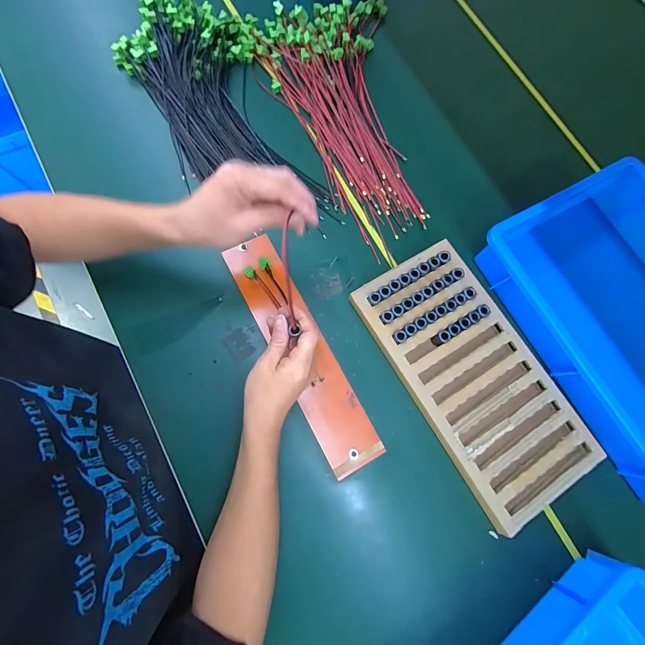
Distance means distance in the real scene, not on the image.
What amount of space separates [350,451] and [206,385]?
0.674 ft

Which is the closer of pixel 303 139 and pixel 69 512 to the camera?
pixel 69 512

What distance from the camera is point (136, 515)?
30.1 cm

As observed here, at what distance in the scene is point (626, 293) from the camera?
0.537 metres

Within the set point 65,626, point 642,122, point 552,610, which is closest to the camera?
point 65,626

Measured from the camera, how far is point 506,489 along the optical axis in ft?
1.302

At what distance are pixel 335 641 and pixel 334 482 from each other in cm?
16.5

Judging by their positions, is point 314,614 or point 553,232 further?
point 553,232

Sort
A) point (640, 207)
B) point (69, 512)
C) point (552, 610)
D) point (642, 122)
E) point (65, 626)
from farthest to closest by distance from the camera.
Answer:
1. point (642, 122)
2. point (640, 207)
3. point (552, 610)
4. point (69, 512)
5. point (65, 626)

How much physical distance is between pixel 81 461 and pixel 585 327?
2.160 feet

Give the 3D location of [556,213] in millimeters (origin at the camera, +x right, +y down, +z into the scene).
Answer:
(378, -176, 526)

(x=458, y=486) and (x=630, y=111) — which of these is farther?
(x=630, y=111)

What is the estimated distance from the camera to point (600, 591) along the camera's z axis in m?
0.343

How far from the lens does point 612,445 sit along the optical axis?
0.418 m

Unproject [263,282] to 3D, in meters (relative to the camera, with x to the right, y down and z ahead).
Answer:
(-0.083, -0.056, 0.454)

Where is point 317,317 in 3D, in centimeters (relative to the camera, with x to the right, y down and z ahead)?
(-0.7, -0.7, 46.2)

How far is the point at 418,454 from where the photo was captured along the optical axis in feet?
1.379

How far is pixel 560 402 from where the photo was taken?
16.99 inches

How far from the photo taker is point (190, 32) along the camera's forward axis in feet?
1.709

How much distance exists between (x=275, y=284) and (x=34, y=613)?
1.179 ft

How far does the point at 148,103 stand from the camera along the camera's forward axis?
609mm

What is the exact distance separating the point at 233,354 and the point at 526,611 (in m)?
0.470

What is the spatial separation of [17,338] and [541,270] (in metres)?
0.673
